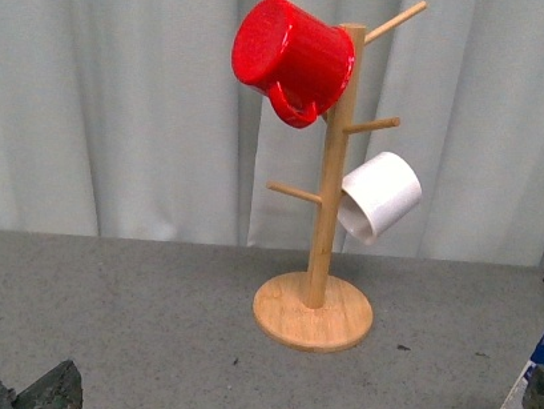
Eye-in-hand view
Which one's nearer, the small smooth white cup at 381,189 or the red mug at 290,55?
The red mug is the nearer one.

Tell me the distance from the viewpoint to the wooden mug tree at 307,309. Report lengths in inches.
Maybe 22.5 in.

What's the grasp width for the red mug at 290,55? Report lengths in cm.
It's about 9.3 cm across.

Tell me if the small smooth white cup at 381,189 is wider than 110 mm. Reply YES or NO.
NO

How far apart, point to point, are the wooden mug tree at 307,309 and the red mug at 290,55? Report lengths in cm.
Approximately 27.4 cm.

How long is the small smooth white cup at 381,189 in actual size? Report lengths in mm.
It measures roughly 92 mm.

